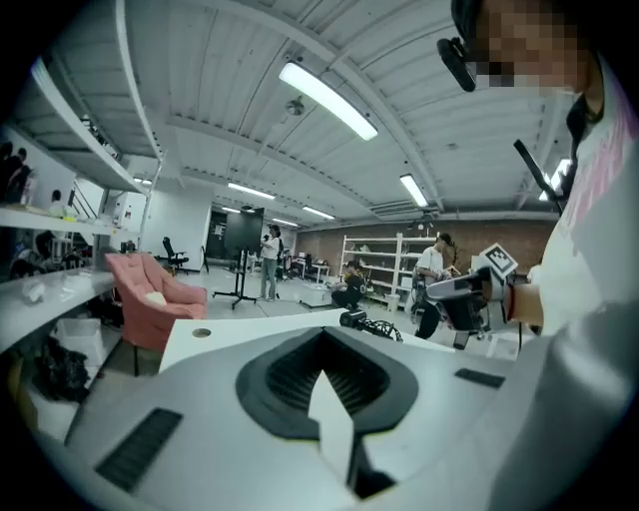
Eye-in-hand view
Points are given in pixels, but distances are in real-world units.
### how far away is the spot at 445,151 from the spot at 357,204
Looks like 2.49 m.

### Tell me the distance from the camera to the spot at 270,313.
Around 2.29 m.

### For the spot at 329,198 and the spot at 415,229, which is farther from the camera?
The spot at 329,198 is deeper.

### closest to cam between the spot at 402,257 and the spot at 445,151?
The spot at 445,151 is nearer the lens.

